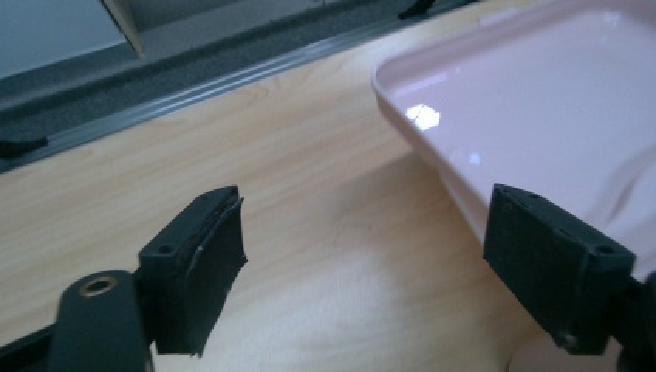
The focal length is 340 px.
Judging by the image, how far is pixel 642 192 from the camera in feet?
0.522

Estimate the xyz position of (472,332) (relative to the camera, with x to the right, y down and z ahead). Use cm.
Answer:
(9.4, 9.6, 21.8)

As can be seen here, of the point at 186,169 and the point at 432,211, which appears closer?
the point at 432,211

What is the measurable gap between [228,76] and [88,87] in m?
0.507

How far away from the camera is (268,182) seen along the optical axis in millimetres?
280

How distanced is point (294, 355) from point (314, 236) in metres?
0.082

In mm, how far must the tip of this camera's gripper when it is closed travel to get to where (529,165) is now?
115

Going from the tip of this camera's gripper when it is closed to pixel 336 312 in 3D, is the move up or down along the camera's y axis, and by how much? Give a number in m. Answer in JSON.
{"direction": "down", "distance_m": 0.078}

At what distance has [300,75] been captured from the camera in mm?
342

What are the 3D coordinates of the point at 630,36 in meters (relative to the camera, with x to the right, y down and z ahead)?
(0.208, -0.103, 0.230)

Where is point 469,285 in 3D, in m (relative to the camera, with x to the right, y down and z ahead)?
(0.098, 0.069, 0.233)

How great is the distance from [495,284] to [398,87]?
0.151 m

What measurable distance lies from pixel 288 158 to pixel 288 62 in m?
1.020

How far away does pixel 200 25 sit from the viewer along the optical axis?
1.338 meters

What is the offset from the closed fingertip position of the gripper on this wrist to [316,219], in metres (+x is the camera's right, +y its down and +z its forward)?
(-0.019, 0.018, 0.149)

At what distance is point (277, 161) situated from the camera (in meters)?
0.290

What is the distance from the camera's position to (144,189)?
28.1cm

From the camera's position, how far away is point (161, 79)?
47.23 inches

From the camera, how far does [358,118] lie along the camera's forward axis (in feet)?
1.020

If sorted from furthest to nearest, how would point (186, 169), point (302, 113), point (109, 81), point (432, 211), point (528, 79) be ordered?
point (109, 81) → point (302, 113) → point (186, 169) → point (432, 211) → point (528, 79)

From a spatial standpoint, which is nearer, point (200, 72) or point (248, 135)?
point (248, 135)

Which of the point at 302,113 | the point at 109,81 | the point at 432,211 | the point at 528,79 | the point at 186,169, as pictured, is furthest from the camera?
the point at 109,81

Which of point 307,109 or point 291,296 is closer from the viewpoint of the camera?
point 291,296

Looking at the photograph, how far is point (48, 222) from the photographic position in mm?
269

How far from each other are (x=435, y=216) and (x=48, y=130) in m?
1.349

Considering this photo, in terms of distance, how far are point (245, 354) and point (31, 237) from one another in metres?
0.198

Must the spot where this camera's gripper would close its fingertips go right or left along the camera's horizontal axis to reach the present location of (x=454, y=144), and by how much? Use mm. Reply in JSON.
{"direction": "right", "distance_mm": 59}
